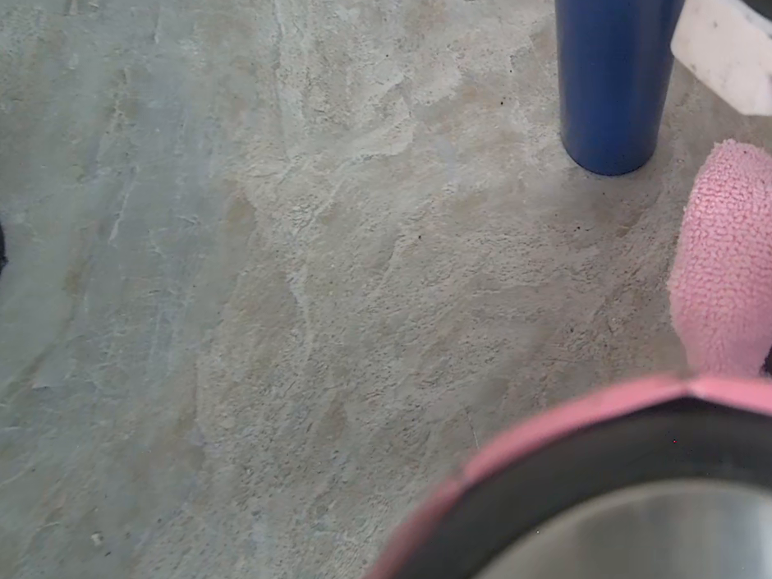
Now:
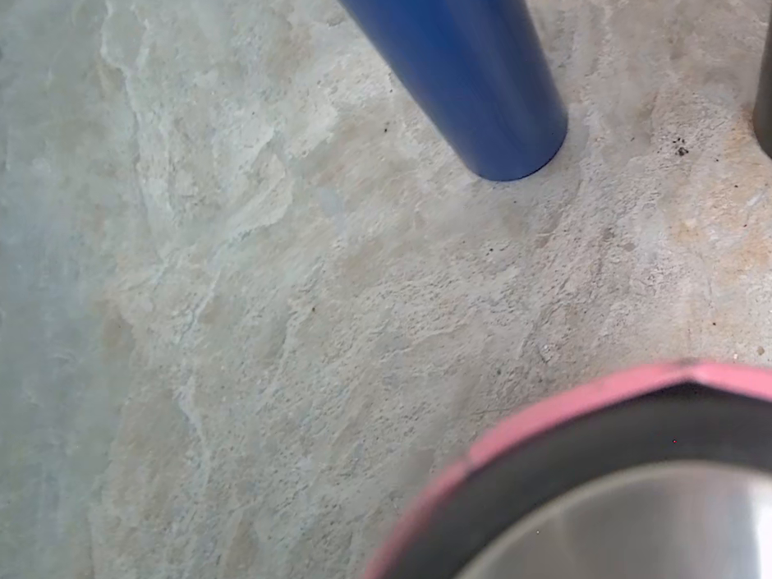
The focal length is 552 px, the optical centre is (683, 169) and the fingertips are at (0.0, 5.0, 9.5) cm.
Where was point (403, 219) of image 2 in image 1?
[507, 182]
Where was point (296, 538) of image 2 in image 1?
[381, 425]
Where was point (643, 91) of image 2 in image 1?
[721, 131]
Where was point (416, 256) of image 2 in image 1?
[514, 216]
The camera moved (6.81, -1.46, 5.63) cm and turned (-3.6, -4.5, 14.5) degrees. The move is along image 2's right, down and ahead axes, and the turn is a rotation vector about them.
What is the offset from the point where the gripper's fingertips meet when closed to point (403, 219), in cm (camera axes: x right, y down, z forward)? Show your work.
In image 1: (507, 182)
Lens distortion: small
Without the rotation = (507, 182) rotated by (3.6, 4.5, -14.5) degrees = (558, 185)
Disparity in x = 558 - 403 = 155 px
Pixels from centre = 558 - 683 = -125 px
Depth = (focal length · move right - pixels from centre · move ahead) / disparity = (552 · 6.81 - (-125) · 5.63) / 155 = (3759.12 - (-703.75)) / 155 = 4462.87 / 155 = 28.8 cm
Right of the camera ≈ -14.6 cm
Down from the camera ≈ 2.4 cm
From the fingertips = (right, down, depth) - fingertips = (-14.6, 2.4, 28.8) - (0.0, 5.0, 9.5) = (-14.6, -2.6, 19.3) cm
Between the fingers? no
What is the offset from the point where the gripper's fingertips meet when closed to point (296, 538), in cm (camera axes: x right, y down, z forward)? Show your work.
In image 1: (381, 425)
Lens distortion: small
Without the rotation = (381, 425) rotated by (3.6, 4.5, -14.5) degrees = (506, 434)
Disparity in x = 506 - 296 = 210 px
Pixels from centre = 506 - 683 = -177 px
Depth = (focal length · move right - pixels from centre · move ahead) / disparity = (552 · 6.81 - (-177) · 5.63) / 210 = (3759.12 - (-996.51)) / 210 = 4755.63 / 210 = 22.6 cm
Right of the camera ≈ -15.8 cm
Down from the camera ≈ 14.1 cm
From the fingertips = (right, down, depth) - fingertips = (-15.8, 14.1, 22.6) - (0.0, 5.0, 9.5) = (-15.8, 9.1, 13.1) cm
Between the fingers? no
